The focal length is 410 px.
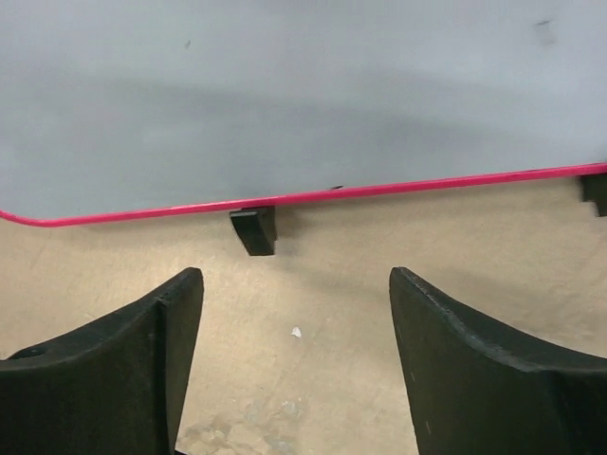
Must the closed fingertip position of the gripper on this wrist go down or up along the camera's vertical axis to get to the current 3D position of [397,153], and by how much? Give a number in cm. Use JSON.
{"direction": "up", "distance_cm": 4.7}

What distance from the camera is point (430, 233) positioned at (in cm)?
20.5

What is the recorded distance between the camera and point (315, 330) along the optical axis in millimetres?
220

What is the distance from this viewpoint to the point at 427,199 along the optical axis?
8.03 inches

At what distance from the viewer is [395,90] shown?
0.137 metres

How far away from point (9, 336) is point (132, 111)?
198mm

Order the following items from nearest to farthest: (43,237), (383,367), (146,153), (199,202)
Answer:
(146,153)
(199,202)
(383,367)
(43,237)

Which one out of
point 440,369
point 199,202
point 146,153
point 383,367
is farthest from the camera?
point 383,367

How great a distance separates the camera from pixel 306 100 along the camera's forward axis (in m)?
0.139

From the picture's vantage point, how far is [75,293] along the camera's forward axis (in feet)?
0.792

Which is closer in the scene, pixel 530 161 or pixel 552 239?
pixel 530 161

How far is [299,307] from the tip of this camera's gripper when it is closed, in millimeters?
75

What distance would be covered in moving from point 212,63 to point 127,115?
3.8 cm

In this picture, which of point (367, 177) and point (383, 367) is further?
point (383, 367)

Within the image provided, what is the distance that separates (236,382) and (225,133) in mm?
146

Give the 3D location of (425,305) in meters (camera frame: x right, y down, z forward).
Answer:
(0.033, 0.021, 0.110)

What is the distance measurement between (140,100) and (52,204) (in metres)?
0.082

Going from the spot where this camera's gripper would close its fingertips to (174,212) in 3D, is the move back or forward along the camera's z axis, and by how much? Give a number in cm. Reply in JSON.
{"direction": "forward", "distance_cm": 4.2}

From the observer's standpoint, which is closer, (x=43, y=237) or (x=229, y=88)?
(x=229, y=88)

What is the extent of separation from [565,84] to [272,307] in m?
0.162

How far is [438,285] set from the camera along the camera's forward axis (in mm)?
207

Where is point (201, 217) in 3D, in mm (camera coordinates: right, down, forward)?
(-55, -5, 224)

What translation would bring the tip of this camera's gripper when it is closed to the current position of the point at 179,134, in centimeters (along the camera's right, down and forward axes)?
(-4.3, -5.2, 0.1)

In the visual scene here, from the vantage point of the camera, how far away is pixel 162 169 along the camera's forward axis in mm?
165

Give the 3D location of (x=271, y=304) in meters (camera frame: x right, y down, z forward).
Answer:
(-0.017, 0.042, 0.222)

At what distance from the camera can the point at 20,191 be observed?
177 mm

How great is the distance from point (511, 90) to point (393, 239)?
9.2cm
